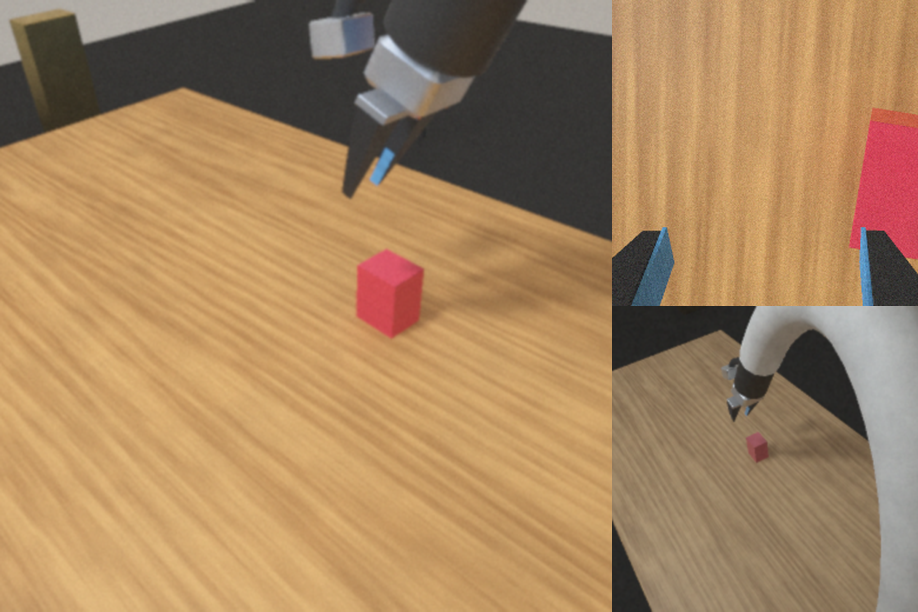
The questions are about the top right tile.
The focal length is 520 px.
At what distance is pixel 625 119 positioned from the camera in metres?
0.243

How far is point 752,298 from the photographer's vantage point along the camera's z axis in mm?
244

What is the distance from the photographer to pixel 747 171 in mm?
234

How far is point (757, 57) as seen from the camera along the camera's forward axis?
0.226m
